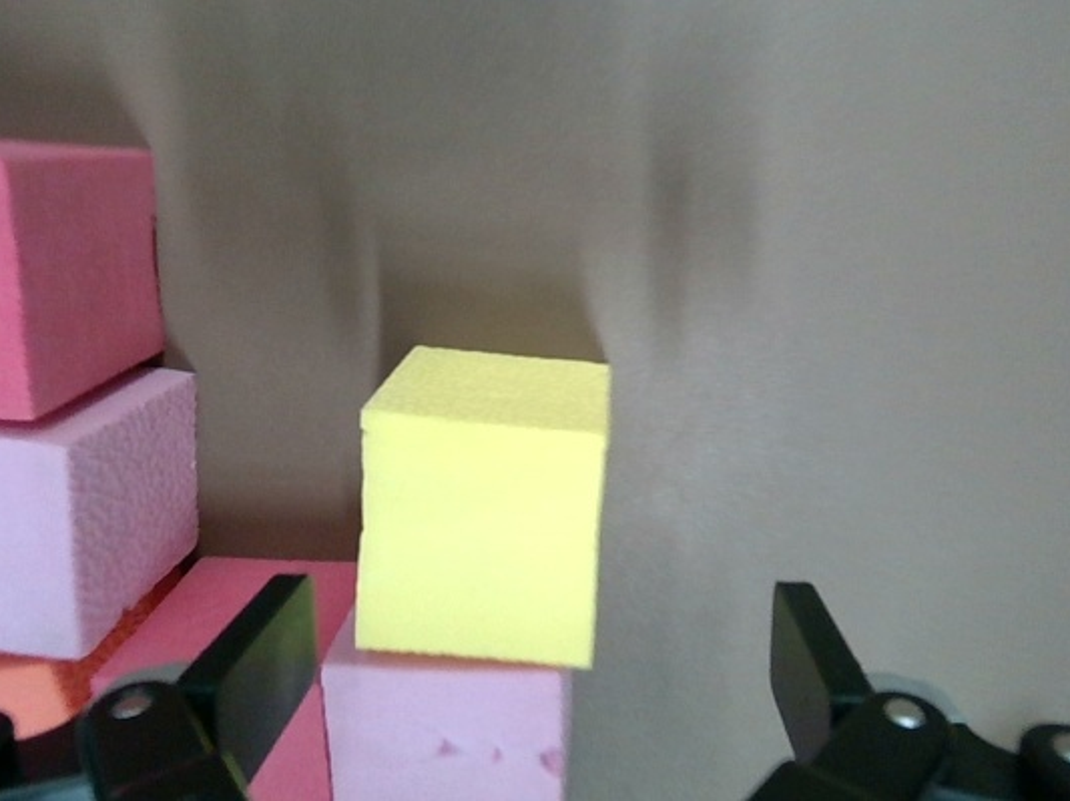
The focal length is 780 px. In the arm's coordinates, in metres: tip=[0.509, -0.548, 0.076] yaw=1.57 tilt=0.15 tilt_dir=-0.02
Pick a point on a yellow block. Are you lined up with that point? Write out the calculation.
Yellow block: pixel (482, 458)
Spot straight below the gripper: (546, 612)
Error right in the picture ≈ -0.012 m
Error up in the picture ≈ 0.035 m
Picture right, in the arm's axes = (cos(yaw), sin(yaw)) = (cos(1.57), sin(1.57)) = (0.001, 1.000)
Picture up, in the arm's axes = (-sin(yaw), cos(yaw)) = (-1.000, 0.001)
Move = error right · picture right + error up · picture up = -0.012 · (0.001, 1.000) + 0.035 · (-1.000, 0.001) = (-0.035, -0.012) m
Target = tip + move = (0.509, -0.548) + (-0.035, -0.012) = (0.474, -0.560) m
Distance to move = √((-0.035)² + (-0.012)²) = 0.037 m
Lined up (within 0.02 m)? 0.037 ≥ 0.02, so no
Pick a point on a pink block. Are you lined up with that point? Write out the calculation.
Pink block: pixel (51, 223)
Spot straight below the gripper: (546, 612)
Error right in the picture ≈ -0.115 m
Error up in the picture ≈ 0.083 m
Picture right, in the arm's axes = (cos(yaw), sin(yaw)) = (cos(1.57), sin(1.57)) = (0.001, 1.000)
Picture up, in the arm's axes = (-sin(yaw), cos(yaw)) = (-1.000, 0.001)
Move = error right · picture right + error up · picture up = -0.115 · (0.001, 1.000) + 0.083 · (-1.000, 0.001) = (-0.083, -0.115) m
Target = tip + move = (0.509, -0.548) + (-0.083, -0.115) = (0.426, -0.663) m
Distance to move = √((-0.083)² + (-0.115)²) = 0.142 m
Lined up (within 0.02 m)? 0.142 ≥ 0.02, so no
